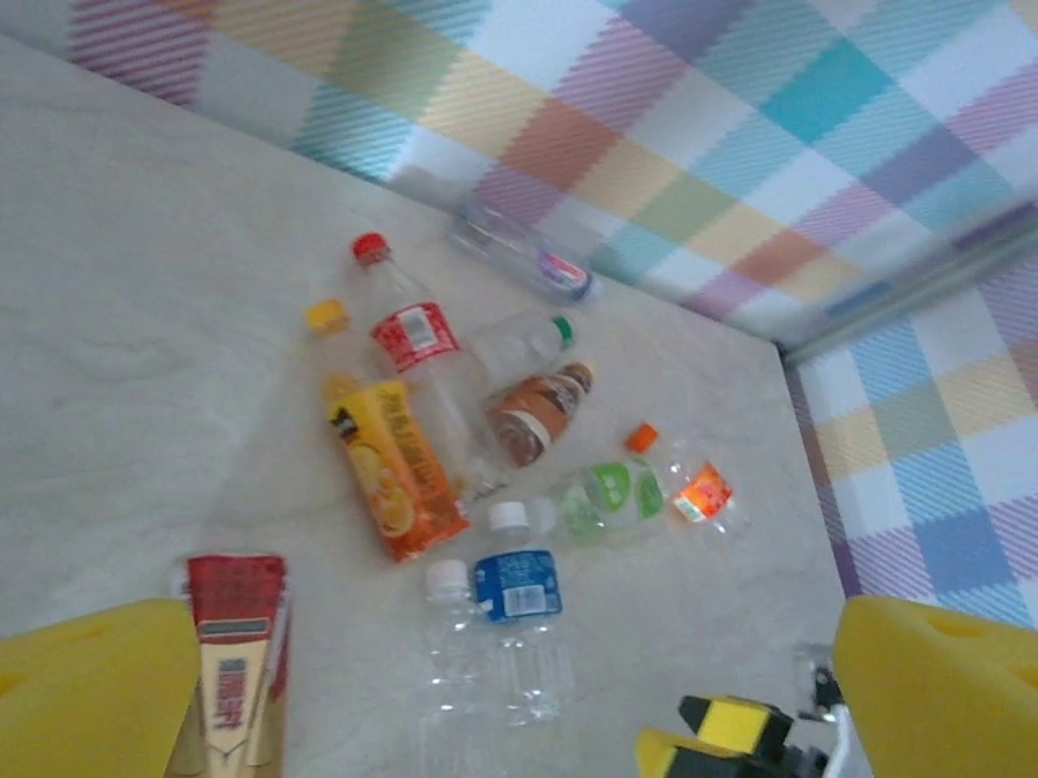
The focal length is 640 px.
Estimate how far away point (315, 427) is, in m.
0.488
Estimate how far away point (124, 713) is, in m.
0.077
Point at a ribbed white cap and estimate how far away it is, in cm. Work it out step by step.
Location: (448, 574)
Edge pixels: (427, 577), (467, 577)
Apparent size = 467 − 427 = 40 px
True size ≈ 3.0 cm
Depth = focal length × true size / apparent size = 640 × 3.0 / 40 = 48.0 cm
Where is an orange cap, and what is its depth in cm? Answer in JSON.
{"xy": [643, 438], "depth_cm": 65.9}
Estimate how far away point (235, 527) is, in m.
0.425
